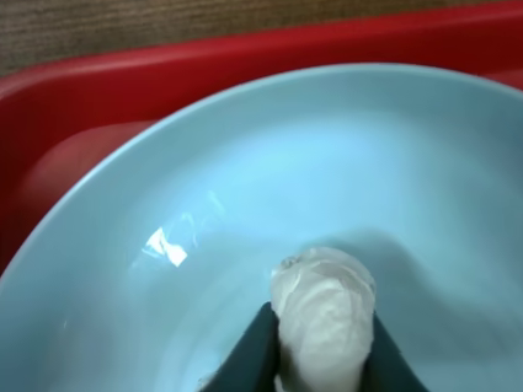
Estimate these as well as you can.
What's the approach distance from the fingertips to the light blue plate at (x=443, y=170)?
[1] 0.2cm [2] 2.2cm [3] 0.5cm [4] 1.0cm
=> 2
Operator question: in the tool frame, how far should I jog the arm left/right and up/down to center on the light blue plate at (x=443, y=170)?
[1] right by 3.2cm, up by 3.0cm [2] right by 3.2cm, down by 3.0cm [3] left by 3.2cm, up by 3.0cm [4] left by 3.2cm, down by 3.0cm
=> 1
